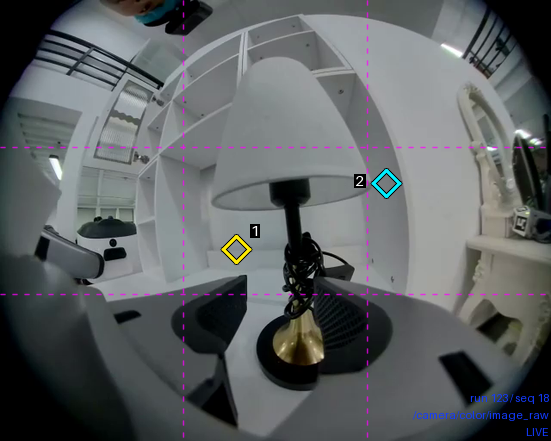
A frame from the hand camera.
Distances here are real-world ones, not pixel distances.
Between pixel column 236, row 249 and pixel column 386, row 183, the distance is 583 millimeters.
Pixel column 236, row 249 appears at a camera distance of 561 millimeters.
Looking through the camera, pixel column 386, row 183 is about 236 millimeters away.
